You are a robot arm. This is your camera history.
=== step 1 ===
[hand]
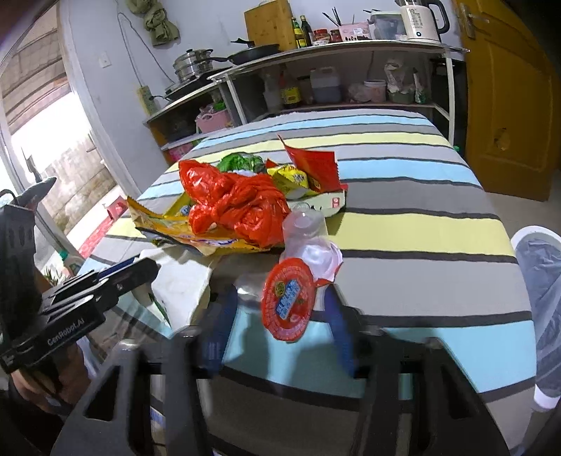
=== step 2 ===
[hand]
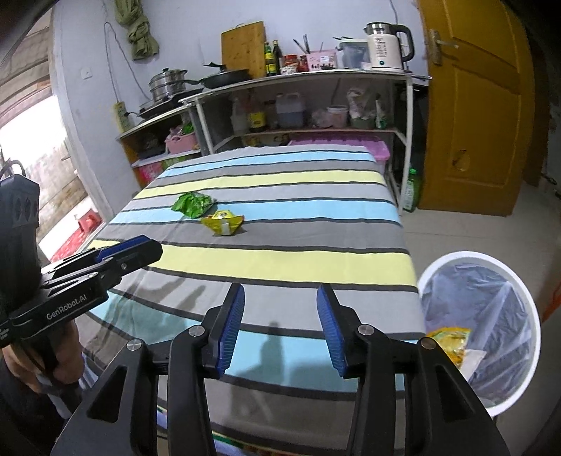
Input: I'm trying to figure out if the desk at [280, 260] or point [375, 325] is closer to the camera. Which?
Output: Point [375, 325]
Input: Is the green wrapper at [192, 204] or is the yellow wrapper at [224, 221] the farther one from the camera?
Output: The green wrapper
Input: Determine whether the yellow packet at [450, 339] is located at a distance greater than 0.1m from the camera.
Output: Yes
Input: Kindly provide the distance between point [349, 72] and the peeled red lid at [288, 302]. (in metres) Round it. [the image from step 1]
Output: 1.34m
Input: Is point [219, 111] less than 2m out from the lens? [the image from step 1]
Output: Yes
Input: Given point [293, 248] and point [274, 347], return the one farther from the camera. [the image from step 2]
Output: Point [293, 248]
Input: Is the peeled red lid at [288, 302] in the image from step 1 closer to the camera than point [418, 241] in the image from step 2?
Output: Yes
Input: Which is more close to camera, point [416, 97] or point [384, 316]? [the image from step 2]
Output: Point [384, 316]
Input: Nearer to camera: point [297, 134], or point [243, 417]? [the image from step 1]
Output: Point [243, 417]
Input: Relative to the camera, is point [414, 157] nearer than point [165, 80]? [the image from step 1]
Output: Yes
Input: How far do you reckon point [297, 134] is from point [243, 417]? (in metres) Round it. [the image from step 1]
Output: 0.41m
